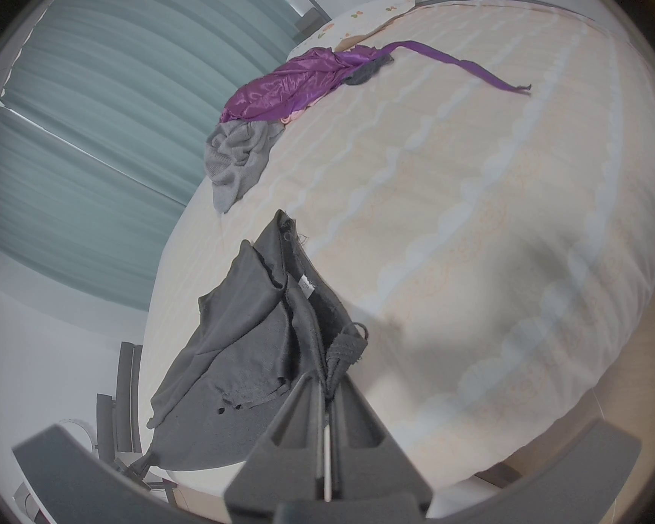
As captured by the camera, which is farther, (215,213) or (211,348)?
(215,213)

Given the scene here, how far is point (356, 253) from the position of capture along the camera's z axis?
5.82 inches

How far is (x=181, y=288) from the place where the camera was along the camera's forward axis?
0.437 meters

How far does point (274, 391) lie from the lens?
124 mm

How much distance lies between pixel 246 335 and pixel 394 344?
13.1 centimetres

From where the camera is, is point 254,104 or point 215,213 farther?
point 215,213

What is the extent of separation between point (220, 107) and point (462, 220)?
5.619ft

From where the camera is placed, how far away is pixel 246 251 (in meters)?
0.216

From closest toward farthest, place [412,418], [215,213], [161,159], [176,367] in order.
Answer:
[412,418], [176,367], [215,213], [161,159]

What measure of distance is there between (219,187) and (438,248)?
0.420 meters

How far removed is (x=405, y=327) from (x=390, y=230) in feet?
0.223

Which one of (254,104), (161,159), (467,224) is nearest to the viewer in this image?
(467,224)

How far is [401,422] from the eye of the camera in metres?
0.085

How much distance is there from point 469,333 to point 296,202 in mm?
209

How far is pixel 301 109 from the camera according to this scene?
0.366 meters

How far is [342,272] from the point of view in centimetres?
14.9

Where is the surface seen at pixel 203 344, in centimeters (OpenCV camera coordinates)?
(-14.7, 9.7, 19.5)

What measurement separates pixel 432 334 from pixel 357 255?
0.248ft

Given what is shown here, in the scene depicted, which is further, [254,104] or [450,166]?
[254,104]

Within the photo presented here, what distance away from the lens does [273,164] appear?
0.324 metres

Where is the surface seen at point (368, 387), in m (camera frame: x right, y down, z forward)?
(0.025, 0.076, 0.105)

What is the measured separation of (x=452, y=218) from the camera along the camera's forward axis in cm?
11.3

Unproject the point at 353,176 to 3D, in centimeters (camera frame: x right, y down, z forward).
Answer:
(2.6, -8.3, 18.3)
